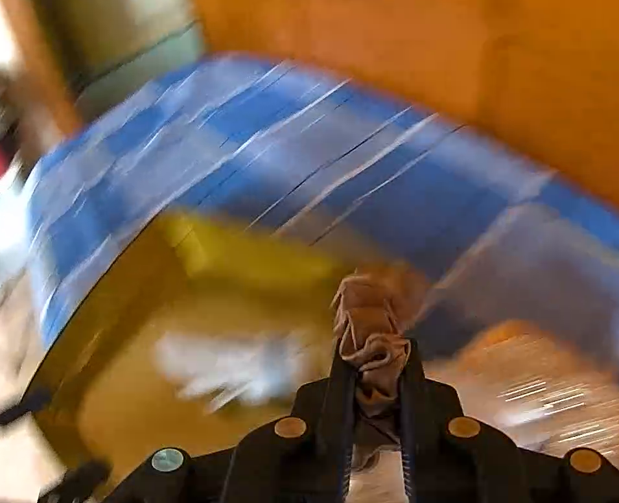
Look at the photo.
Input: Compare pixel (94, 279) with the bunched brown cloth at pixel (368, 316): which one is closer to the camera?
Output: The nearer one is the bunched brown cloth at pixel (368, 316).
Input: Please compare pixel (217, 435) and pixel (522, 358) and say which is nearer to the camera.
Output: Pixel (522, 358), it seems.
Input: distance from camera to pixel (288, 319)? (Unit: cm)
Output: 35.3cm, roughly.
